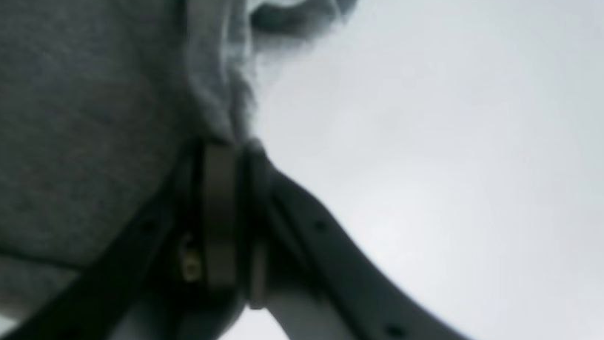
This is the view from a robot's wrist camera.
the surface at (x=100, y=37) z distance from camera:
118 mm
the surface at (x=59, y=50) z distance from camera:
115 mm
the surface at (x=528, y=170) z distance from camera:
218 mm
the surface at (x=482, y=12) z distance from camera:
199 mm
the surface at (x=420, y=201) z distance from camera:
199 mm
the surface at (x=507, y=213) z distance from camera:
217 mm
